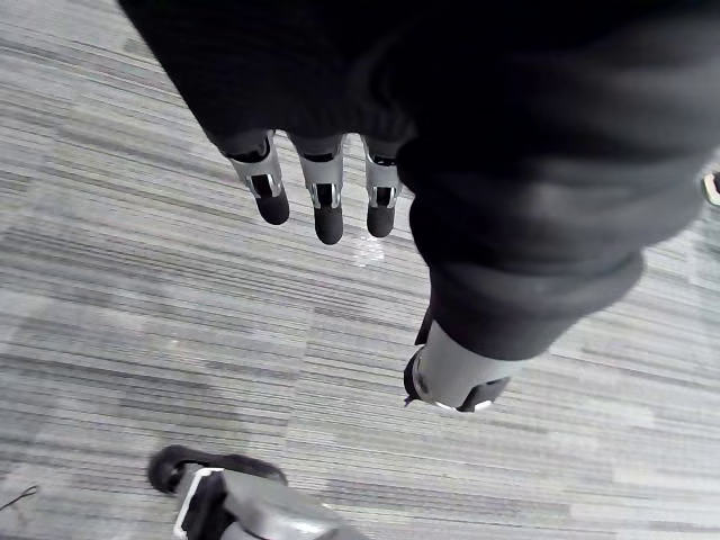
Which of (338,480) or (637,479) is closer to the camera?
(338,480)

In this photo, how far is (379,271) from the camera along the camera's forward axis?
2.004ft

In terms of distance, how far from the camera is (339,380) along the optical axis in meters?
0.559

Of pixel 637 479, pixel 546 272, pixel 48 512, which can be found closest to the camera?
pixel 546 272

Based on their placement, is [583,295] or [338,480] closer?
[583,295]

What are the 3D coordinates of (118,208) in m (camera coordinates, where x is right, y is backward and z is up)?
(-0.393, -0.525, 0.116)

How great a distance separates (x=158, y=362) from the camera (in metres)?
0.503

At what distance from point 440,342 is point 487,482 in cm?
63.3

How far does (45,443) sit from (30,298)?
202 mm

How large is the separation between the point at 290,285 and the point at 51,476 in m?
0.409

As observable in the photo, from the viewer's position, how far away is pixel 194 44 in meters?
0.067

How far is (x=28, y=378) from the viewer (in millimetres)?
460

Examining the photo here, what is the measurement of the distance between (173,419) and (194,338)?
11.8cm

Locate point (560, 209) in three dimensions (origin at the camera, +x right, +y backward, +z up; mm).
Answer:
(31, -56, 12)

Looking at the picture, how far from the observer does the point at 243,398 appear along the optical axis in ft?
1.716

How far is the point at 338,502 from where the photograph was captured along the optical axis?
0.527 metres

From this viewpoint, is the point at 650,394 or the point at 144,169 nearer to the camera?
the point at 144,169

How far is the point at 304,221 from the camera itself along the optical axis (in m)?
0.595

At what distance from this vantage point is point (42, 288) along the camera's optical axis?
0.482m

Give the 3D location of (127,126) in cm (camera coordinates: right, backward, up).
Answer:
(-39.7, -54.9, 25.5)

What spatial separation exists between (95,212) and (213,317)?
0.240 metres

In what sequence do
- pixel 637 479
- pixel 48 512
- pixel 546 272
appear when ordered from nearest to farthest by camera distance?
pixel 546 272 → pixel 48 512 → pixel 637 479
